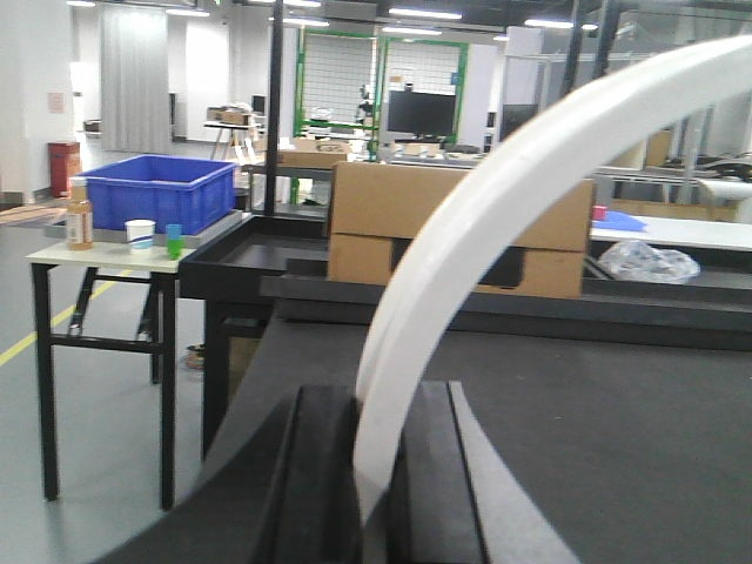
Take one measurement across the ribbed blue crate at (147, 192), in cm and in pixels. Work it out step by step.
Actual size ~ 46.2 cm
Edge pixels: (88, 189), (233, 198)
Apparent size = sqrt((233 - 88)**2 + (198 - 189)**2) = 145 px
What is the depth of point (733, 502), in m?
0.637
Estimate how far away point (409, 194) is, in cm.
104.5
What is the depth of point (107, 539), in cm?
150.3
